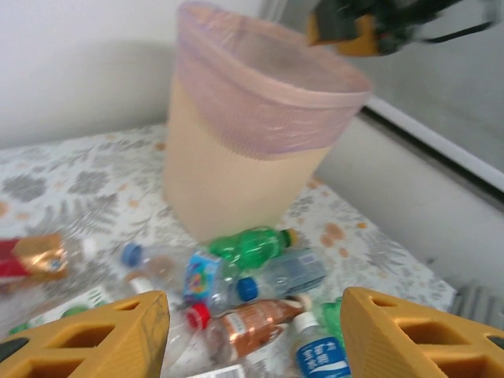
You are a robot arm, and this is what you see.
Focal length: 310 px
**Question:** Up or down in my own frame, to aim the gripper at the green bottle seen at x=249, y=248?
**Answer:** down

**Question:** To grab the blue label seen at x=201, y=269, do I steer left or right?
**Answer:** left

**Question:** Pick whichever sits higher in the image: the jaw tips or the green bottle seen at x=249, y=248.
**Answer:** the green bottle seen at x=249, y=248

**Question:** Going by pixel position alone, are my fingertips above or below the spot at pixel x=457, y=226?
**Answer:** below

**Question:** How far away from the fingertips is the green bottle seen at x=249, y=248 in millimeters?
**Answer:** 385 mm

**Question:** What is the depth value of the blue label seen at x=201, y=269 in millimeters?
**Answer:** 394 mm

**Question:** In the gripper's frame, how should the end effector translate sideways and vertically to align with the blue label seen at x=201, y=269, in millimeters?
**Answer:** left 64 mm; down 190 mm

